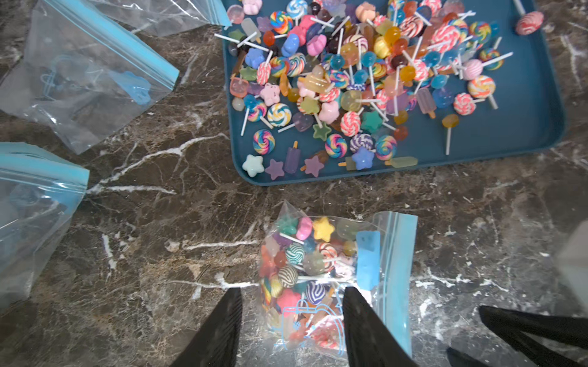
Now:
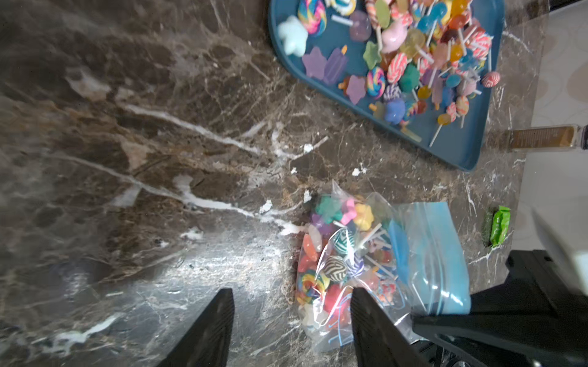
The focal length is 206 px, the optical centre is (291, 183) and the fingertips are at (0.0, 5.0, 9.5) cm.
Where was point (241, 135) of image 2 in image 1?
[243, 236]
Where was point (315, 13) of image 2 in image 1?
[264, 140]
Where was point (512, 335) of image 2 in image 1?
out of view
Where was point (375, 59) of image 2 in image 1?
[325, 132]
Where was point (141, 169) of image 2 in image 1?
[199, 276]
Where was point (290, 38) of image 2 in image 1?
[249, 168]
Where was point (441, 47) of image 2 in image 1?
[393, 76]
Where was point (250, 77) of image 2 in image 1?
[239, 200]
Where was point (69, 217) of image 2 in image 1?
[177, 309]
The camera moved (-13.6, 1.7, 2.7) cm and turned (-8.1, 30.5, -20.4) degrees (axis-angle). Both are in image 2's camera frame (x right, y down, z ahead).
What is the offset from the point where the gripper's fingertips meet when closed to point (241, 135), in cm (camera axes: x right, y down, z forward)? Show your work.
Same point in image 1: (243, 236)
Lens distortion: small
With the camera's turn undone = (243, 236) rotated by (8.1, -30.5, 20.4) degrees = (82, 168)
Parallax in x = 82 − 241 = -159 px
Pixels from centre = 82 − 291 = -209 px
Depth = (focal length × move right − pixels from centre × move ahead) / parallax = (206 × (-13.6) − (-209) × 2.7) / (-159) = (-2801.6 − (-564.3)) / (-159) = -2237.3 / (-159) = 14.1 cm
Right of the camera ≈ -3.4 cm
Down from the camera ≈ -3.1 cm
From the fingertips = (right, down, depth) − fingertips = (-3.4, -3.1, 14.1) − (0.0, 5.0, 9.5) = (-3.4, -8.1, 4.6) cm
Between the fingers? no
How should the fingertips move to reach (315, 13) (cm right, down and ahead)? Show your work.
Same point in image 1: (264, 140)
Lens distortion: small
With the camera's turn undone = (264, 140) rotated by (8.1, -30.5, 20.4) degrees = (159, 62)
Parallax in x = 159 − 315 = -156 px
Pixels from centre = 159 − 291 = -132 px
Depth = (focal length × move right − pixels from centre × move ahead) / parallax = (206 × (-13.6) − (-132) × 2.7) / (-156) = (-2801.6 − (-356.4)) / (-156) = -2445.2 / (-156) = 15.7 cm
Right of the camera ≈ 1.8 cm
Down from the camera ≈ -12.2 cm
From the fingertips = (right, down, depth) − fingertips = (1.8, -12.2, 15.7) − (0.0, 5.0, 9.5) = (1.8, -17.2, 6.2) cm
Between the fingers? no
